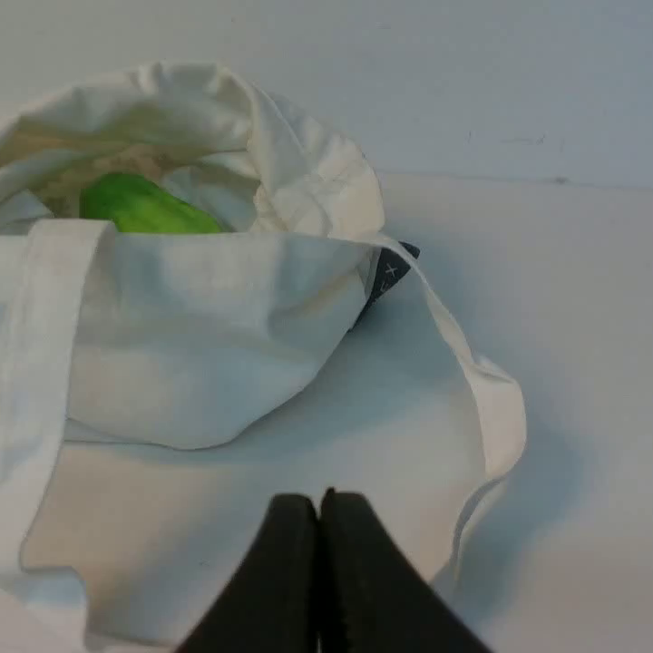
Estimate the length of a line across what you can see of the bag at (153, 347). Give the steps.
Physical size ~ 18.3 cm
Opposite edges: (9, 119), (238, 481)
Size in the image = sqrt((238 - 9)**2 + (481 - 119)**2) = 428 px
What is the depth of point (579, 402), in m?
0.370
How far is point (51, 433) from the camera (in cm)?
25.6
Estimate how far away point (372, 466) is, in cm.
32.7
